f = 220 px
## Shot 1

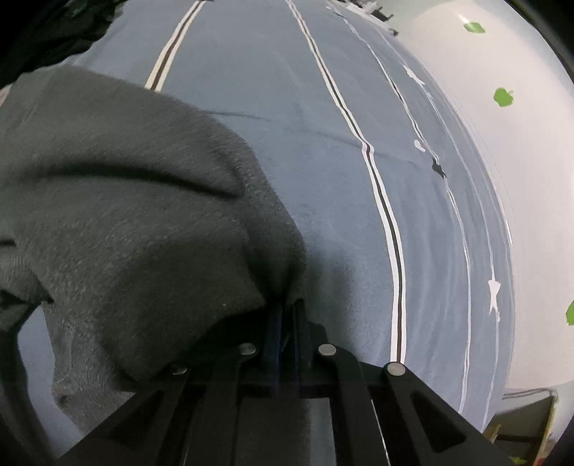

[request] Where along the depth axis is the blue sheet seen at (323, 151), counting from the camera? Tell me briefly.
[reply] From the lens, the blue sheet seen at (323, 151) is about 152 mm away.
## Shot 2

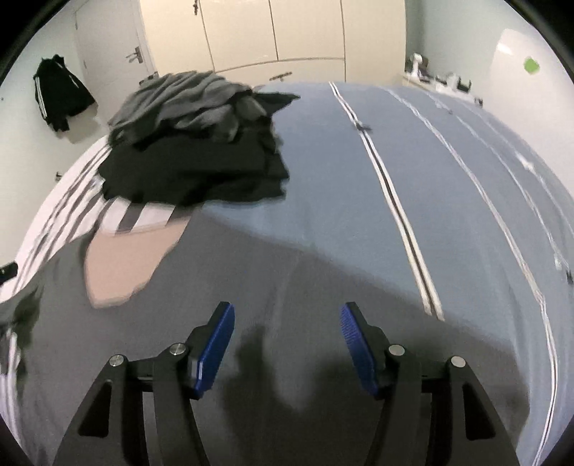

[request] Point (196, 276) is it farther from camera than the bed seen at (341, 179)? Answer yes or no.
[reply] no
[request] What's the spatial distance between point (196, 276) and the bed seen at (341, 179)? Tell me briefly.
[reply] The real-world distance between point (196, 276) and the bed seen at (341, 179) is approximately 197 mm.
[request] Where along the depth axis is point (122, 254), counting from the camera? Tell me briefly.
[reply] The z-distance from the camera to point (122, 254) is 212 mm.
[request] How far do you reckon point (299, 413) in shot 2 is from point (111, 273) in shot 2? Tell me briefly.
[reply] The straight-line distance between point (299, 413) in shot 2 and point (111, 273) in shot 2 is 243 mm.
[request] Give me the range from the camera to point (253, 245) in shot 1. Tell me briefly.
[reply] The distance between the lens and point (253, 245) in shot 1 is 117 mm.
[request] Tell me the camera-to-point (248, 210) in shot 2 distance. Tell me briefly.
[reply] The camera sees point (248, 210) in shot 2 at a depth of 243 mm.
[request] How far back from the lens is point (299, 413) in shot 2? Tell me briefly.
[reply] Seen from the camera, point (299, 413) in shot 2 lies at a depth of 108 mm.
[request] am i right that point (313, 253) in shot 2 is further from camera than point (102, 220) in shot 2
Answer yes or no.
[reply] no
